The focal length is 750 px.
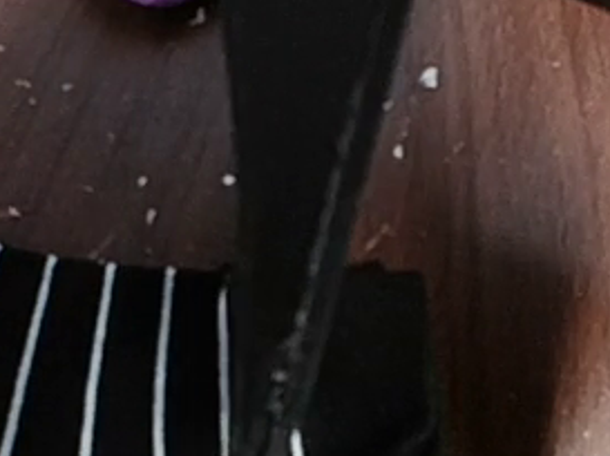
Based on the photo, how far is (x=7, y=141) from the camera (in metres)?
0.136

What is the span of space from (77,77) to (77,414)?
74 millimetres

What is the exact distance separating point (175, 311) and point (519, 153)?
8.4 centimetres

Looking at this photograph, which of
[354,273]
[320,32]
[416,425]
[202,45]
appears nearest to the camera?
[320,32]

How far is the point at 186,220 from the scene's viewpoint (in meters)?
0.133

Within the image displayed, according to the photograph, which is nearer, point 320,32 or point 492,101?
point 320,32

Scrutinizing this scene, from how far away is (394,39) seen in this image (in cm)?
5.8

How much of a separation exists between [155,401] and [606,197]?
106 mm

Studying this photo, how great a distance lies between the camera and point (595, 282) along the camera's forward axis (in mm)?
142

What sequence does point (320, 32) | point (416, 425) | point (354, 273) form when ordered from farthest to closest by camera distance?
point (354, 273) > point (416, 425) > point (320, 32)

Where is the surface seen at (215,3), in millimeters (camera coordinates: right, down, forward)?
(-20, -52, 167)

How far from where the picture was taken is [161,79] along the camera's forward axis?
0.497ft

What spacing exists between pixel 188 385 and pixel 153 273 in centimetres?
2.1

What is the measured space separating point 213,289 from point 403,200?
4.4 cm

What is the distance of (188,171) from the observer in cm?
13.9

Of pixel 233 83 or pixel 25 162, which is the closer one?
pixel 233 83

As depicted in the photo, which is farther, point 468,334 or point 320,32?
point 468,334

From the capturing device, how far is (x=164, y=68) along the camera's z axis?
15.3 centimetres

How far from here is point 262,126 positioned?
6.2 centimetres

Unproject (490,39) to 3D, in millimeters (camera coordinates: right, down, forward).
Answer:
(45, -47, 178)

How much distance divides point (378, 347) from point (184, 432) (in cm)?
3.3

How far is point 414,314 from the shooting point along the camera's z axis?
12.1cm

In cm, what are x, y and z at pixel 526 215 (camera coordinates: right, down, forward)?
(4.5, -0.3, 14.9)
